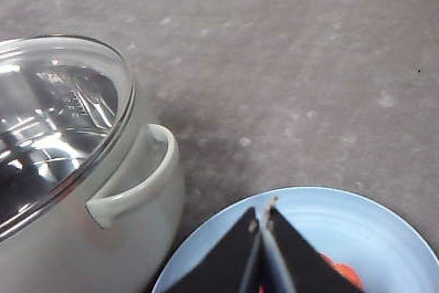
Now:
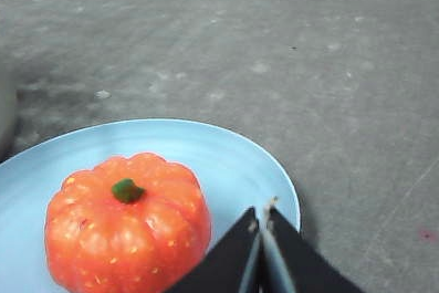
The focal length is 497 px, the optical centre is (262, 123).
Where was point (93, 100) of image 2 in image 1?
[237, 149]
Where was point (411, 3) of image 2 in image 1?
out of view
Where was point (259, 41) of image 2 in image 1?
[382, 64]
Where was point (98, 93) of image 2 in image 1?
[241, 140]
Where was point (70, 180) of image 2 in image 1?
hidden
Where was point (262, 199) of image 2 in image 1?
[412, 275]
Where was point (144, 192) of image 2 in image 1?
out of view
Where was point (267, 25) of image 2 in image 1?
[387, 41]
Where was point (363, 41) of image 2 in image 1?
out of view
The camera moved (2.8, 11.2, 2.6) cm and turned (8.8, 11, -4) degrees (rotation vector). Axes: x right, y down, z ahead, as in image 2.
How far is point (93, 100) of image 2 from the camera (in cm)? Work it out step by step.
Match in image 1: (237, 149)
Lens distortion: small
Corrected for the turn = (237, 149) rotated by (-8.8, -11, 4) degrees = (133, 224)
Parallax in y = 224 - 100 = 124 px
Pixels from centre = 224 - 123 = 101 px
Depth = (focal length × move down - pixels from centre × move ahead) / parallax = (497 × 11.2 - 101 × 2.6) / 124 = (5566.4 - 262.6) / 124 = 5303.8 / 124 = 42.8 cm
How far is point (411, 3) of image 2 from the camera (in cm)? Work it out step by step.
Match in image 1: out of view, so can't triangulate
Depth by eye ≈ 59.8 cm
